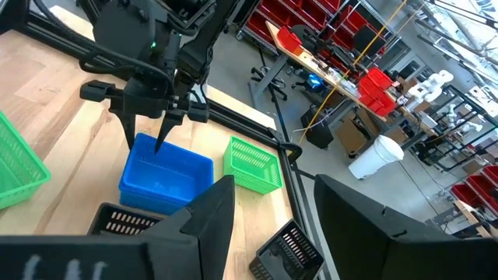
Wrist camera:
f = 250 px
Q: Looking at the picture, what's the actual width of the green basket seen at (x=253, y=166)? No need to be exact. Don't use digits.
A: fifteen centimetres
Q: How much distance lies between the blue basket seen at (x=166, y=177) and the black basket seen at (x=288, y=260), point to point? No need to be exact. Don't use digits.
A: thirty centimetres
